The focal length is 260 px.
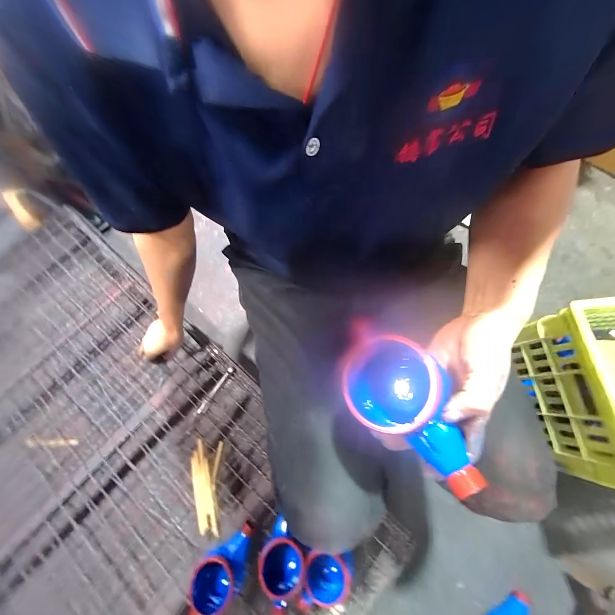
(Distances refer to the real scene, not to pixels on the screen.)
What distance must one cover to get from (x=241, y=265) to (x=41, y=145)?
0.62m

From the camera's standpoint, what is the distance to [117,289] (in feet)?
2.27

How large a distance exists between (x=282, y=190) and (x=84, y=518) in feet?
2.81

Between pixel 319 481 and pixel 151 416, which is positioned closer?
pixel 319 481

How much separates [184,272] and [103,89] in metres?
0.32

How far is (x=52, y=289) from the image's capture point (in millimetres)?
680

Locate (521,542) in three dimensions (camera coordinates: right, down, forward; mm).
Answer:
(505, 556, 621)

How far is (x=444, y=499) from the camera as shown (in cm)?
69.0

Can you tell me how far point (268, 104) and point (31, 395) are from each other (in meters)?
0.88

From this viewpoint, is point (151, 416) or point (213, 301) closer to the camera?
point (151, 416)

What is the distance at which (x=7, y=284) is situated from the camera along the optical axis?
0.69 metres

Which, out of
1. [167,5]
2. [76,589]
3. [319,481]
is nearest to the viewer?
[167,5]

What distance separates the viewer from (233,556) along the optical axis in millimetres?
485

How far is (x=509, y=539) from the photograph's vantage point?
2.055ft

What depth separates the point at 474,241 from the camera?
12.09 inches

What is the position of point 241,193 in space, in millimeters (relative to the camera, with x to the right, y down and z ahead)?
(-58, -100, 230)

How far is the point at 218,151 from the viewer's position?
7.90 inches

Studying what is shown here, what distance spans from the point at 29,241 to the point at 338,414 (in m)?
0.90

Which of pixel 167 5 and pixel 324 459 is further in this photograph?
pixel 324 459

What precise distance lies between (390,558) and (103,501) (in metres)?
0.62

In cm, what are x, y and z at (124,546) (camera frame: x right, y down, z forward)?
(-37.7, 49.2, 54.1)

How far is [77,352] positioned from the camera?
64.4 cm

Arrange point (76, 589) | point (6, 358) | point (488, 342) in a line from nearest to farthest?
point (488, 342) < point (76, 589) < point (6, 358)
